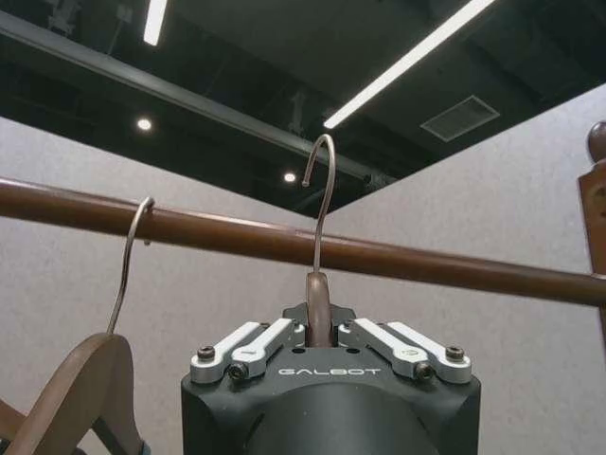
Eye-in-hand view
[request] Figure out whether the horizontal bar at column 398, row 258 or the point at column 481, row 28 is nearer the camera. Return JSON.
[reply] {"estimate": "horizontal bar at column 398, row 258"}
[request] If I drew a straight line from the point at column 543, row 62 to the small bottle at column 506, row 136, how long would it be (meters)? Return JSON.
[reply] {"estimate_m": null}
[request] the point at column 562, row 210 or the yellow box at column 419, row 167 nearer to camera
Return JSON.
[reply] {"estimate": null}
